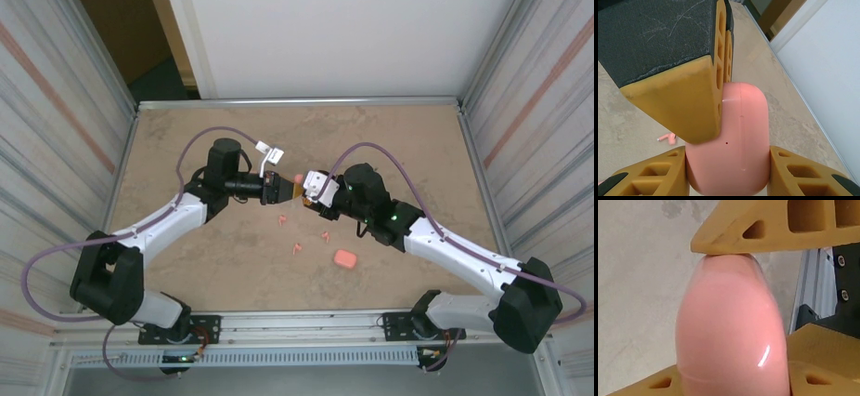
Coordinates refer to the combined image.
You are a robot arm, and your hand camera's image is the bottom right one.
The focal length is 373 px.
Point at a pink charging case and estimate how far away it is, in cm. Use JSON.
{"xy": [726, 306], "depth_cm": 6.5}
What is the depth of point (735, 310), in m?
0.065
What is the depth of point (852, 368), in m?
0.112
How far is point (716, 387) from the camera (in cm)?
6.2
